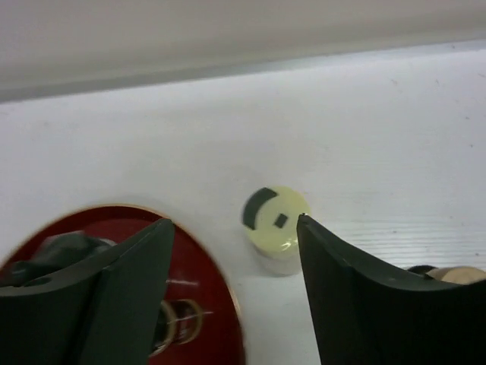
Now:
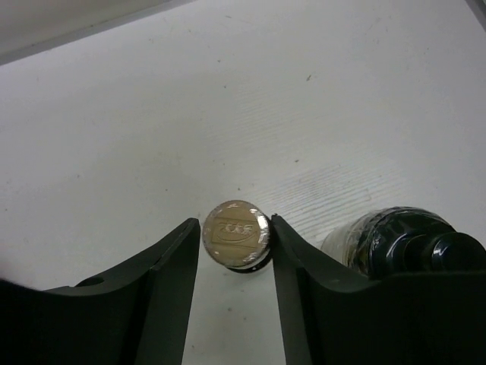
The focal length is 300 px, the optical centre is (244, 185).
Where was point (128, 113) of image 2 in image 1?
[364, 147]
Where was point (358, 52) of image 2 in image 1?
out of view
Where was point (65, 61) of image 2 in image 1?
[306, 83]
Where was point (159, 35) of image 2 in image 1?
[404, 79]
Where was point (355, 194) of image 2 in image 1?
out of view
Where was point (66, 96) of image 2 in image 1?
[303, 116]
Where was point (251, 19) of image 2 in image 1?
out of view
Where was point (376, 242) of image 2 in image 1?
moved
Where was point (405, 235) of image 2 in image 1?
out of view
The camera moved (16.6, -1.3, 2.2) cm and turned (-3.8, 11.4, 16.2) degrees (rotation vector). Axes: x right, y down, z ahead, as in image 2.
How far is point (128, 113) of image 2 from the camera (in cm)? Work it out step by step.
Same point in image 1: (364, 147)
Lens distortion: small
Corrected for the turn = (364, 147) rotated by (3.8, -11.4, -16.2) degrees = (284, 107)
Parallax in x = 284 - 128 = 156 px
Pixels from centre = 284 - 244 = 40 px
Depth = (focal length · move right - pixels from centre · move ahead) / parallax = (300 · 16.6 - 40 · 2.2) / 156 = (4980 - 88) / 156 = 4892 / 156 = 31.4 cm
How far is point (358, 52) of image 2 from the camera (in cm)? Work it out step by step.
Same point in image 1: out of view, so can't triangulate
Estimated depth ≈ 30.8 cm
